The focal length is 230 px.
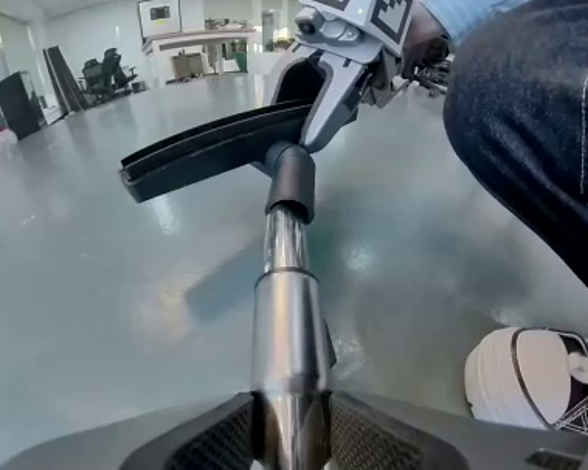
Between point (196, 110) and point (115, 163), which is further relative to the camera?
point (196, 110)

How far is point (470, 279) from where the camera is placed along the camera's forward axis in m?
0.197

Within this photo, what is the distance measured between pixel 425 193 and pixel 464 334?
21.4 centimetres

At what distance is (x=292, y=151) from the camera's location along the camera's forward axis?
21.3cm

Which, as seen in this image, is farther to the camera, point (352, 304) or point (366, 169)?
point (366, 169)

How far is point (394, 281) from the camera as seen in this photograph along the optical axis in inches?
7.33

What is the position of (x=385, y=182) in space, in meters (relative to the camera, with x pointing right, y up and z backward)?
(0.127, 0.076, -0.321)

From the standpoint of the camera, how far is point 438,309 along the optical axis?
168 millimetres

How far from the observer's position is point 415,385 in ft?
0.406

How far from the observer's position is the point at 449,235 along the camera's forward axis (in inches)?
9.63

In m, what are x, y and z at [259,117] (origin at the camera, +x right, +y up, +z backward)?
(-0.030, 0.106, -0.205)

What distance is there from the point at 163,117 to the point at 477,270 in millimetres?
834

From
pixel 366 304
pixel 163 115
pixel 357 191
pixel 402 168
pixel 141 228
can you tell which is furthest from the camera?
pixel 163 115

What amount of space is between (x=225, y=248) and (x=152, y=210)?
11.5 cm

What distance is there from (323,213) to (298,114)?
0.103 meters

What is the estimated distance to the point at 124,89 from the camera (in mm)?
4001

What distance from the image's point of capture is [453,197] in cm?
31.4

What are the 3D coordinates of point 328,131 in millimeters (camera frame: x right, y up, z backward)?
(32, 99, -219)

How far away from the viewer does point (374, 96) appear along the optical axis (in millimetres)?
251

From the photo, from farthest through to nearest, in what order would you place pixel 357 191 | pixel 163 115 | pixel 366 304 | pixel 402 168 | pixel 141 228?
pixel 163 115, pixel 402 168, pixel 357 191, pixel 141 228, pixel 366 304

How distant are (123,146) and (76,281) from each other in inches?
16.28

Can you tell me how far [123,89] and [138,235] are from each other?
5885 millimetres

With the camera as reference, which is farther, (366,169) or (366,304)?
(366,169)
